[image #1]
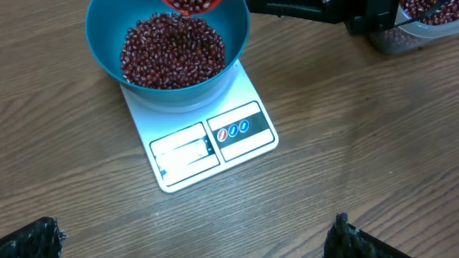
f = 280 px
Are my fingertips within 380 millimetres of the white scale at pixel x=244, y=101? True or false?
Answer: True.
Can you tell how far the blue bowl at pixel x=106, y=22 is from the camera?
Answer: Around 307 millimetres.
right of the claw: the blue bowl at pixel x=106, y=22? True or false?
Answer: False.
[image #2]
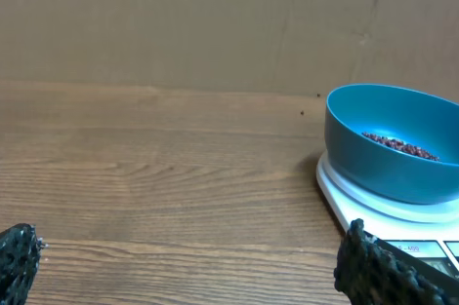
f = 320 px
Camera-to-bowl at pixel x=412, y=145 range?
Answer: Around 383 millimetres.
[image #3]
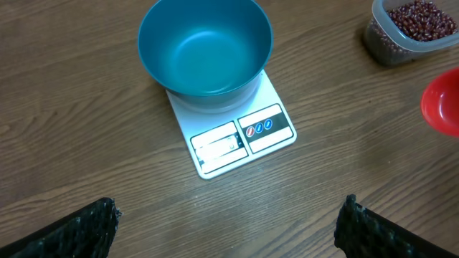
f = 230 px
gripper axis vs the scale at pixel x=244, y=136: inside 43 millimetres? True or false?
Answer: False.
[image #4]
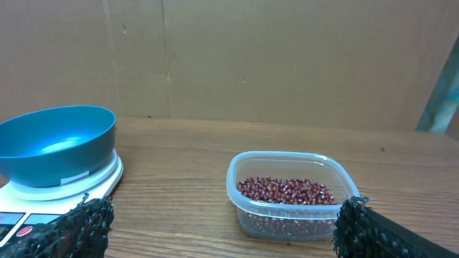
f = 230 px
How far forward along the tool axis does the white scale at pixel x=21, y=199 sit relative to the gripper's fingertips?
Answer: Around 172 millimetres.
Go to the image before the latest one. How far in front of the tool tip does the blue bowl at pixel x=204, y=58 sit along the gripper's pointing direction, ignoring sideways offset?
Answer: Around 287 millimetres.
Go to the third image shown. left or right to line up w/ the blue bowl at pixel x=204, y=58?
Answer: Left.
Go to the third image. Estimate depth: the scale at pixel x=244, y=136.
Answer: Around 332 millimetres.
